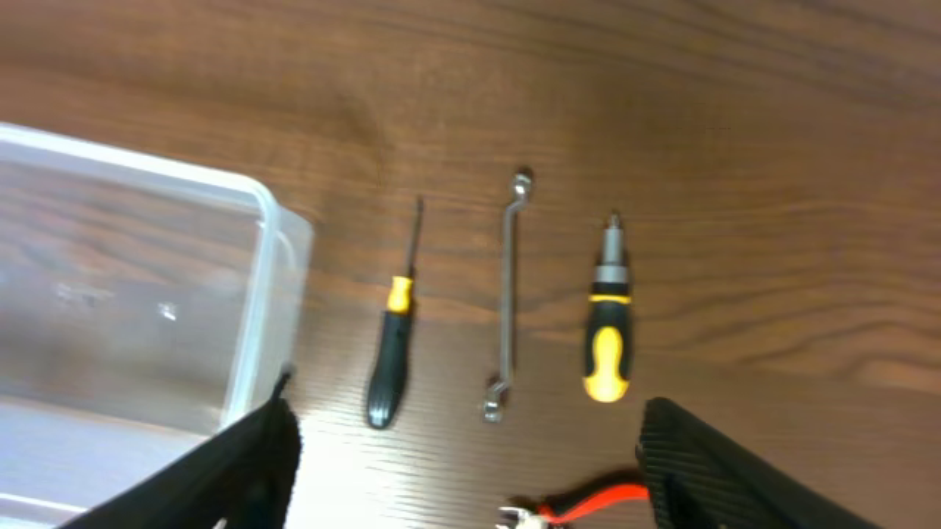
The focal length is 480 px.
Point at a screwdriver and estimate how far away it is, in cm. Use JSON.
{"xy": [609, 337], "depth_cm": 29.6}
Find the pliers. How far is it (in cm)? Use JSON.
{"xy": [619, 487], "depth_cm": 31.4}
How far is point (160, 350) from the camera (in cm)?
32.4
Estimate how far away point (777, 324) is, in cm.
32.6
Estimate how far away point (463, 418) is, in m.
0.324
